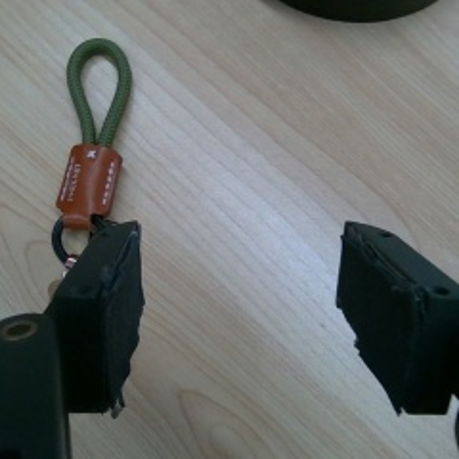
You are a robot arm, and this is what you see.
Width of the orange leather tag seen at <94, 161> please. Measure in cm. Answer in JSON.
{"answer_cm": 2.4}

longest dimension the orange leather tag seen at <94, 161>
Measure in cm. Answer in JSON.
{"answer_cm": 3.9}

